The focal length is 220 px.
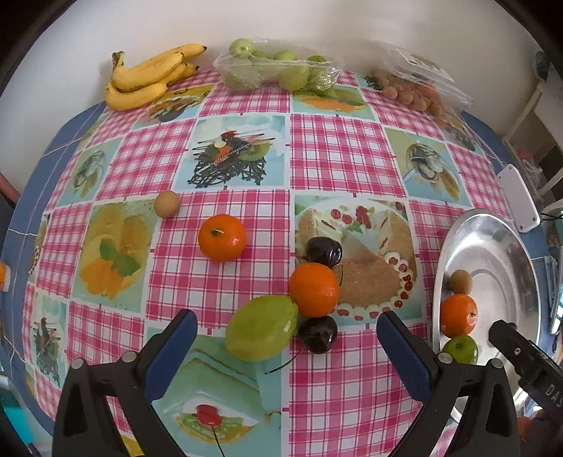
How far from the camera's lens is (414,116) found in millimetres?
263

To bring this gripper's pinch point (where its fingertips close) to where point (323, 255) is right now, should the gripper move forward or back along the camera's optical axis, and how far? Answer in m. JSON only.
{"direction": "forward", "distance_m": 0.022}

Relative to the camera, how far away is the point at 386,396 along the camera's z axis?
13.3cm

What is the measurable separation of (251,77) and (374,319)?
32.8 centimetres

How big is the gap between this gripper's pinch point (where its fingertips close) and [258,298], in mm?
17

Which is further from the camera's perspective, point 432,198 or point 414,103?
point 414,103

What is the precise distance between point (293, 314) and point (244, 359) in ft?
0.148

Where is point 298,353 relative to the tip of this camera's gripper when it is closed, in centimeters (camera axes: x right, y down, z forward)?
(1.0, 4.5, 1.7)

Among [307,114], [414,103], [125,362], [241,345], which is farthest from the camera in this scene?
[414,103]

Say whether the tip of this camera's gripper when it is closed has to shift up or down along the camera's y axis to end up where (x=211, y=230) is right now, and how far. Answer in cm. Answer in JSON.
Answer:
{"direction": "up", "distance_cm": 4.7}

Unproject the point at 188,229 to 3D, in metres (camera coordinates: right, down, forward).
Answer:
(-0.088, -0.016, 0.182)

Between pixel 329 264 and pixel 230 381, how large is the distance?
0.384ft

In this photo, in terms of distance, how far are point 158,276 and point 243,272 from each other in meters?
0.078

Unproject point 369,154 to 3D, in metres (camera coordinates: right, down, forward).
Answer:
(0.098, -0.107, 0.221)

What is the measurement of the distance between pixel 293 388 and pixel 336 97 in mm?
365

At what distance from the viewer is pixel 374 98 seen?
28.0 cm

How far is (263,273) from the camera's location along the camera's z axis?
17.1 centimetres

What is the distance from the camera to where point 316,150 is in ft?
0.717

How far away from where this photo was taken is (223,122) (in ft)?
0.767

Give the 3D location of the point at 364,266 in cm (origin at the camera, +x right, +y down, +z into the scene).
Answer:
(6.7, 1.6, 17.4)

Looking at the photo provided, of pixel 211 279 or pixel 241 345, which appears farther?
pixel 211 279

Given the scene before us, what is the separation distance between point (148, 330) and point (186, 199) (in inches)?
5.08

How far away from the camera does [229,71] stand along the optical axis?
0.706 ft

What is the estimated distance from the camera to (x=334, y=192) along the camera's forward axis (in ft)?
0.651

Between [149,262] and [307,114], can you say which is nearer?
[149,262]

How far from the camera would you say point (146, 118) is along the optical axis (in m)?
0.247

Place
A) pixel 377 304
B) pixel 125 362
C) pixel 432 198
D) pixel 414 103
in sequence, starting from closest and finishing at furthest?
1. pixel 125 362
2. pixel 377 304
3. pixel 432 198
4. pixel 414 103
